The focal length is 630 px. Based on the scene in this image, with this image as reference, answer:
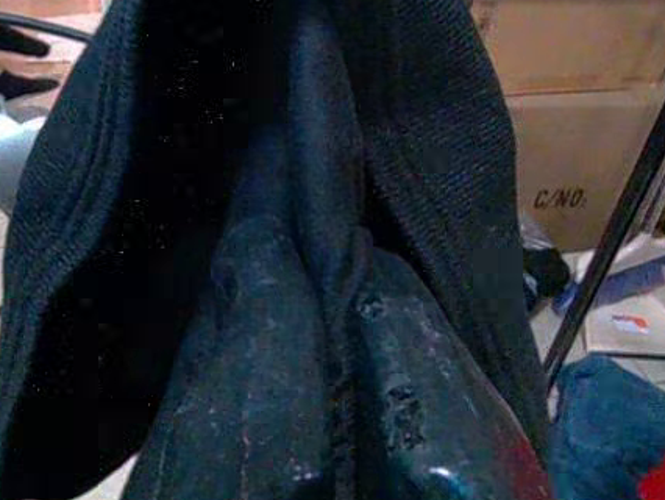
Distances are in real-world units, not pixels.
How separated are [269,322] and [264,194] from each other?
0.103 ft

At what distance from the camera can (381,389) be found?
0.06m

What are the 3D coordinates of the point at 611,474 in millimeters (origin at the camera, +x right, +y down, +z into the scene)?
(404, 326, 974)

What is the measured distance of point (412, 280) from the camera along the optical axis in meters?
0.08

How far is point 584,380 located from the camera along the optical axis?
3.558 feet

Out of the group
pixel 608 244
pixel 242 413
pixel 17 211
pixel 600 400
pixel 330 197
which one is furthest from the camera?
pixel 600 400

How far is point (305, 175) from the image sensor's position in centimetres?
8.5

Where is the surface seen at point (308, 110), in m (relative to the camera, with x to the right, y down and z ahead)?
(-0.003, -0.020, 0.087)

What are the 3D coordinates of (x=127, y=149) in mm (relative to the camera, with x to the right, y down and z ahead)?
(-30, -15, 89)

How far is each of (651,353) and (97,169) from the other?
4.124 feet

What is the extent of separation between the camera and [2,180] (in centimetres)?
26.5

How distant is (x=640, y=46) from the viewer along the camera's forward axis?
1.13 m

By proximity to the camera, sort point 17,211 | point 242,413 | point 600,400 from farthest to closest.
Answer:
point 600,400, point 17,211, point 242,413

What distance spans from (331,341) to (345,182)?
2.5cm

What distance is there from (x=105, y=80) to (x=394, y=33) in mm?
43

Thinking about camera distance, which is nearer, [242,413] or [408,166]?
[242,413]

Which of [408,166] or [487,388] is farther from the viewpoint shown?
[408,166]

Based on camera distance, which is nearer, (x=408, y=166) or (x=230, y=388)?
(x=230, y=388)

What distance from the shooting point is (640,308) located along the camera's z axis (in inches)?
49.33

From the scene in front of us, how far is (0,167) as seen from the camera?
262 millimetres

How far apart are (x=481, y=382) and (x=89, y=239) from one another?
0.201 feet

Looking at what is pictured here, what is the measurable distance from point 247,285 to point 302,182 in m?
0.02

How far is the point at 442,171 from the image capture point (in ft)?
0.34
